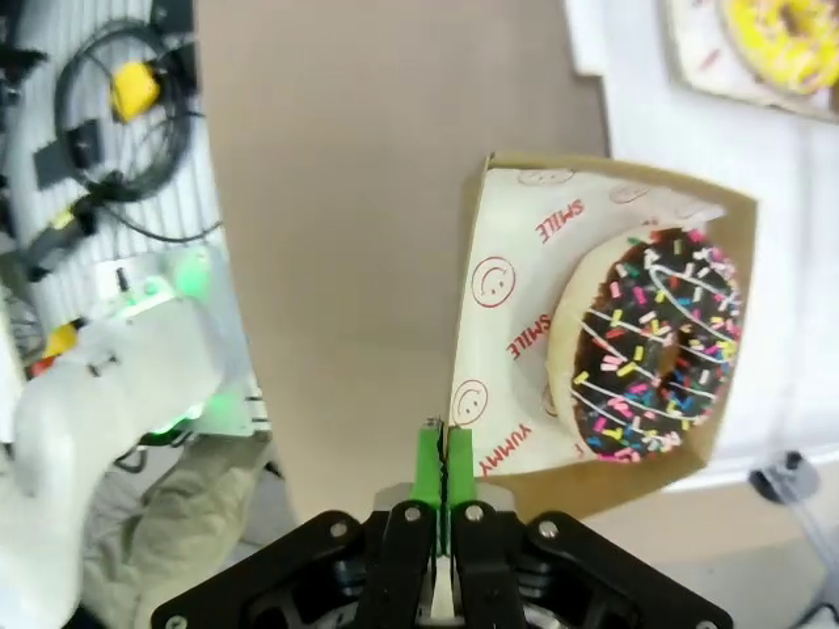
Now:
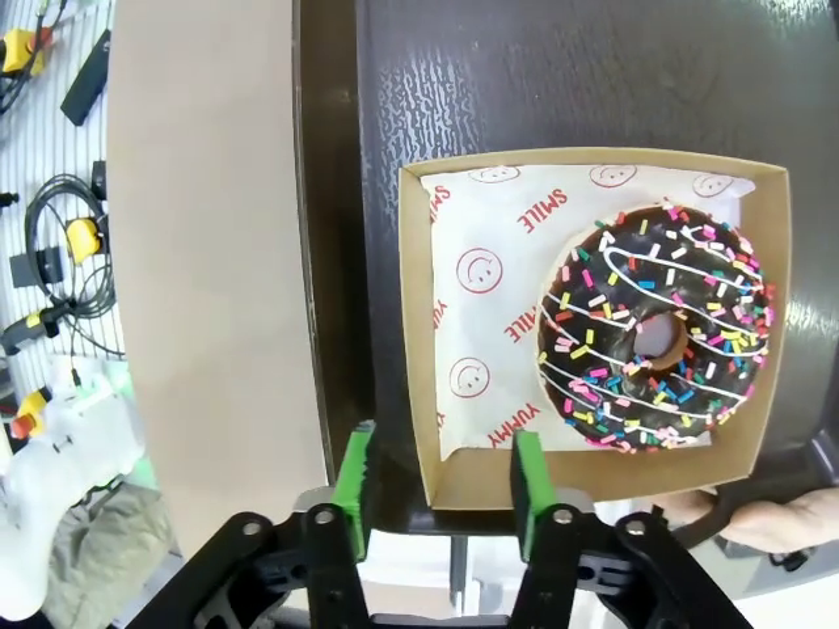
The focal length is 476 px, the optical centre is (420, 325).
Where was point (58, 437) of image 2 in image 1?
[96, 354]
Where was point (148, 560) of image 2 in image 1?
[215, 547]
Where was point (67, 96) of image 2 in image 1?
out of view
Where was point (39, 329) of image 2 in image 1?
[71, 229]
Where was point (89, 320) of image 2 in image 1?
[141, 203]
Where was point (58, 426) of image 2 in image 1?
[96, 341]
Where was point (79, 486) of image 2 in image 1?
[127, 429]
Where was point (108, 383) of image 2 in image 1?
[168, 285]
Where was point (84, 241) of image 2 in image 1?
[137, 91]
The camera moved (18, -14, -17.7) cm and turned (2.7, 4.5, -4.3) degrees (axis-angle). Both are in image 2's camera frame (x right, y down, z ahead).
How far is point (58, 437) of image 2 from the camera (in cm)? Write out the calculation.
In image 1: (96, 354)
Lens distortion: too large to triangulate
Estimated depth ≈ 52.6 cm
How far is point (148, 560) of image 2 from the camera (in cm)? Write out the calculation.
In image 1: (215, 547)
Lens distortion: too large to triangulate
Estimated depth ≈ 105.4 cm
